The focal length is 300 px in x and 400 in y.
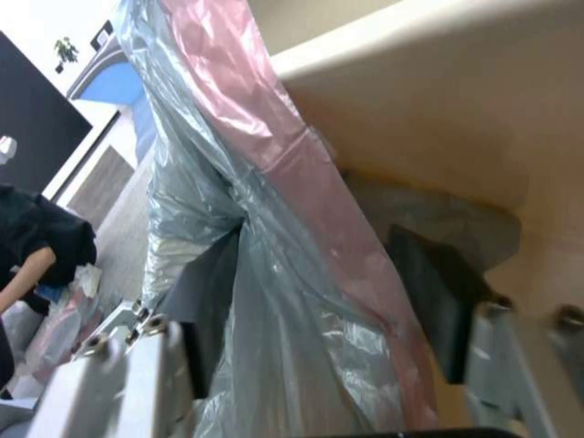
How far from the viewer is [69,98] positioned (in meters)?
4.475

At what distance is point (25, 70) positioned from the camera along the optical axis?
4.060 meters

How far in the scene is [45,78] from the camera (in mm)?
4263

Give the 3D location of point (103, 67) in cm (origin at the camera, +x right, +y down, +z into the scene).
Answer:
(-278.9, -171.4, 433.9)

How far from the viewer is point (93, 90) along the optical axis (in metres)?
4.526

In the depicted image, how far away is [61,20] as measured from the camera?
4.186m

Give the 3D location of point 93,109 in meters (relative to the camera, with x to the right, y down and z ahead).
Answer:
(-3.166, -1.339, 4.685)

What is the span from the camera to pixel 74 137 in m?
4.510

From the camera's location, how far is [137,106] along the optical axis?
451.8cm

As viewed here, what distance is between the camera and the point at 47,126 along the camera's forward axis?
4216 millimetres

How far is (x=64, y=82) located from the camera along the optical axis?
14.499 ft

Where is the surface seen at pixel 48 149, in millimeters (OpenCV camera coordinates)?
(-3483, -775, 4187)

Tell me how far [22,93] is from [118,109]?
1166mm
